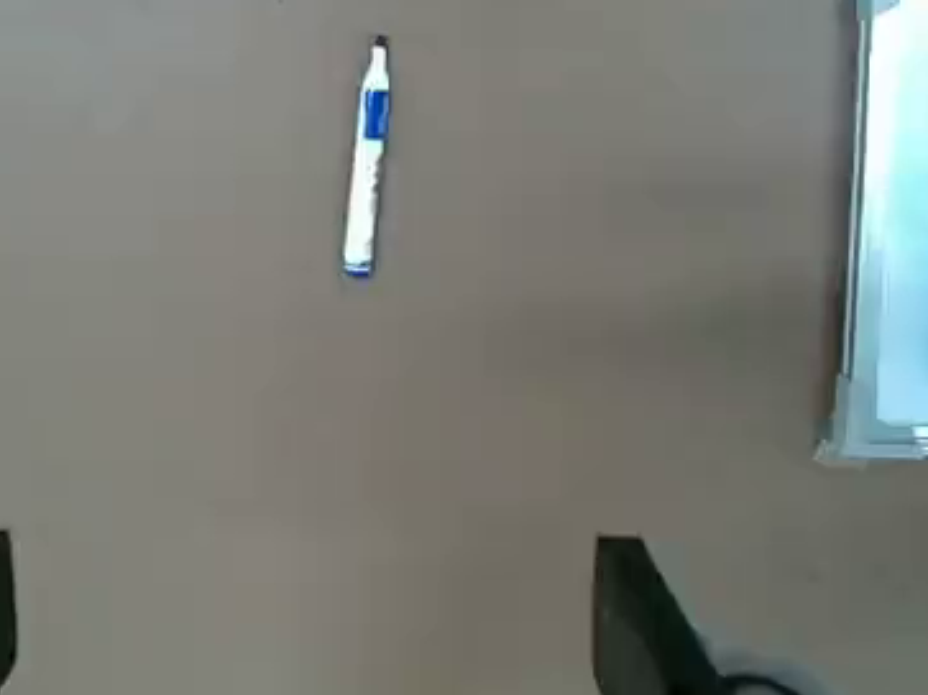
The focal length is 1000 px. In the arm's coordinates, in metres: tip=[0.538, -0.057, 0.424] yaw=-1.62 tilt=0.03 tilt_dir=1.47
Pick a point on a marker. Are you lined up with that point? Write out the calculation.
Marker: at (377, 85)
Going straight down, the gripper lands at: (381, 224)
Error right in the picture ≈ -0.002 m
Error up in the picture ≈ 0.080 m
Picture right, in the arm's axes = (cos(yaw), sin(yaw)) = (cos(-1.62), sin(-1.62)) = (-0.049, -0.999)
Picture up, in the arm's axes = (-sin(yaw), cos(yaw)) = (0.999, -0.049)
Move = error right × picture right + error up × picture up = -0.002 × (-0.049, -0.999) + 0.080 × (0.999, -0.049) = (0.080, -0.002) m
Target = tip + move = (0.538, -0.057) + (0.080, -0.002) = (0.618, -0.059) m
Length of the move = √(0.080² + (-0.002)²) = 0.080 m
Lined up (within 0.02 m)? 0.080 ≥ 0.02, so no
